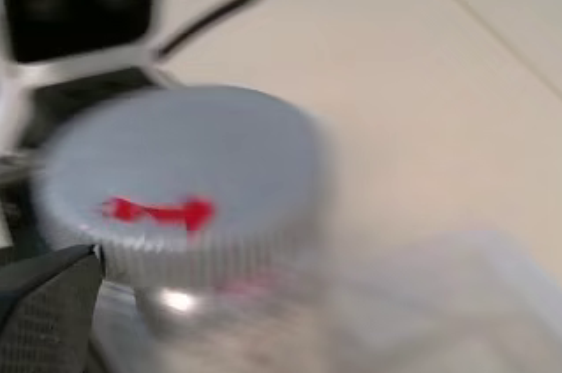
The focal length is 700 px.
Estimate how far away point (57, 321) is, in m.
0.084
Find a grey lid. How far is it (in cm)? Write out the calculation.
Pixel: (196, 183)
Endpoints: (36, 186), (323, 186)
Span in the image = 323 - 36 = 287 px
Actual span: about 5.0 cm
Distance = focal length * actual span / span in the image = 700 * 5.0 / 287 = 12.2 cm
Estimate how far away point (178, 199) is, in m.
0.115
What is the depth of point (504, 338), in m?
0.314
